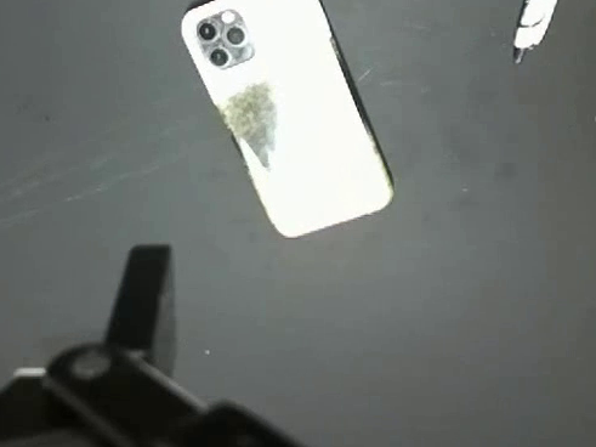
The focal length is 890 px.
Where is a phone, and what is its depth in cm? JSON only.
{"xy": [254, 34], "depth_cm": 48.3}
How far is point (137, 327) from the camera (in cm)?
12.7
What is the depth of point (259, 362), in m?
0.59
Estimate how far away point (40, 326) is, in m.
0.60
